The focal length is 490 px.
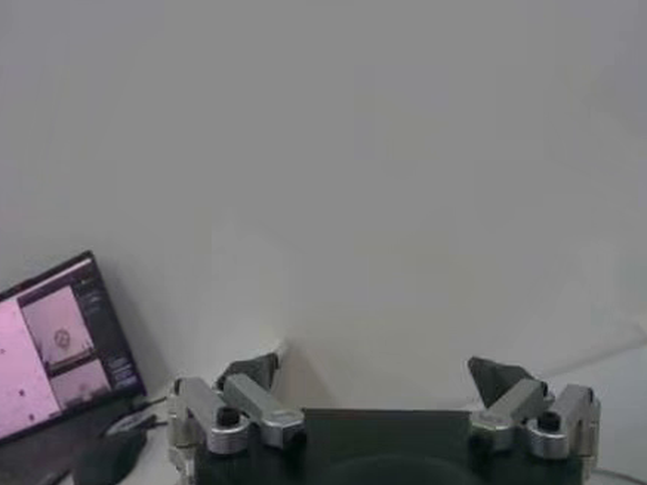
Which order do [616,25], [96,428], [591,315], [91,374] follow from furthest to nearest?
[91,374]
[96,428]
[591,315]
[616,25]

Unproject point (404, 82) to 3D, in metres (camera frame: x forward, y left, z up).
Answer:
(0.660, -0.112, 0.219)

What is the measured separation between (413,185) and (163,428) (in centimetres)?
45.9

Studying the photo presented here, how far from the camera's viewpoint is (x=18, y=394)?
883mm

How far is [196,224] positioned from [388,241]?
11.95 inches

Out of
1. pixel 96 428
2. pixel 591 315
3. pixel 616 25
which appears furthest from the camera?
pixel 96 428

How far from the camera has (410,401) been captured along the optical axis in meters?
0.748

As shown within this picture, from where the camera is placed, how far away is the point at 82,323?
823 millimetres

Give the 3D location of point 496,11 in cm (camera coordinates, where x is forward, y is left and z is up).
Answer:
(61.3, -22.4, 29.9)

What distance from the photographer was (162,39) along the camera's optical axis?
731mm

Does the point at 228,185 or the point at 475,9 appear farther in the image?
the point at 228,185

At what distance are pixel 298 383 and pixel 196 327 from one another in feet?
0.630

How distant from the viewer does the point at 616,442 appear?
0.517 metres

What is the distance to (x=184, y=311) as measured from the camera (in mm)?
816

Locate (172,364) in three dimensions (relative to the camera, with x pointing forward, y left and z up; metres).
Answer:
(0.843, 0.255, -0.207)

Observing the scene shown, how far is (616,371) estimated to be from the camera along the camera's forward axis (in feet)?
2.046

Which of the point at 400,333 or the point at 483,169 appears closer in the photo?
the point at 483,169

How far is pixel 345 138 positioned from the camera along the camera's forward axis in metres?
0.695

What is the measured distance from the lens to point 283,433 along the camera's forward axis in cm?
15.3

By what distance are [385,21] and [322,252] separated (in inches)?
13.19

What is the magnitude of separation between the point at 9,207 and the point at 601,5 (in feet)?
3.107

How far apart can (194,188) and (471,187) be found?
0.416 metres
